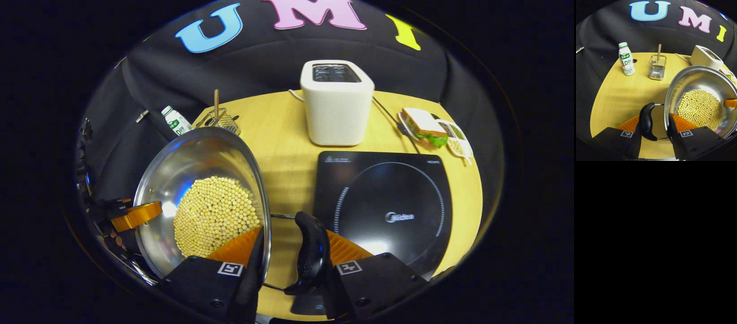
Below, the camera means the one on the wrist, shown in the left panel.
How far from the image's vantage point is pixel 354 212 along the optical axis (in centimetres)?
18.4

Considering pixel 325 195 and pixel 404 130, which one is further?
pixel 404 130

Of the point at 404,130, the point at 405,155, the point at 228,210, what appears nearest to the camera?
the point at 228,210

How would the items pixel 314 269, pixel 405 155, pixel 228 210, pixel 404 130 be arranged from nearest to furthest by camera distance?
pixel 314 269, pixel 228 210, pixel 405 155, pixel 404 130

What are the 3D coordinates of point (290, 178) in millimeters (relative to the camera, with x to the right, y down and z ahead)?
(5, 31, 303)

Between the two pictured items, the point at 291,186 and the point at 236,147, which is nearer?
the point at 236,147

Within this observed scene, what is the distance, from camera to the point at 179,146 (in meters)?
0.18

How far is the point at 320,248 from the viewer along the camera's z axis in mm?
82

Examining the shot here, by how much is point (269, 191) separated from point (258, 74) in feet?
1.90

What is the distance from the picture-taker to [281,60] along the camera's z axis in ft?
1.49

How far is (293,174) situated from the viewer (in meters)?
0.31

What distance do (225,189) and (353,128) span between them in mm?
256

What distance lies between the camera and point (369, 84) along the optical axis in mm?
176

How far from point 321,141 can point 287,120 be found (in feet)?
0.52

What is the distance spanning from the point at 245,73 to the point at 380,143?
62.8 cm

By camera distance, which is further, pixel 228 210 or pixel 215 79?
pixel 215 79

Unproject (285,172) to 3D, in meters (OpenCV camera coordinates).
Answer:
(-0.004, 0.017, 0.315)

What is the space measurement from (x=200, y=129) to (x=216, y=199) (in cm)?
11.4

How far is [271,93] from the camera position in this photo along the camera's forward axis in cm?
54.5

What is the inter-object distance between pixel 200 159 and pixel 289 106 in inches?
14.30

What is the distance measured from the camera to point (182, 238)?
16.2 centimetres

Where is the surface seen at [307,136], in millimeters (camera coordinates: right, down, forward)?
(50, -81, 358)

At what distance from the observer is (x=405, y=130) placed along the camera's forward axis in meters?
0.26
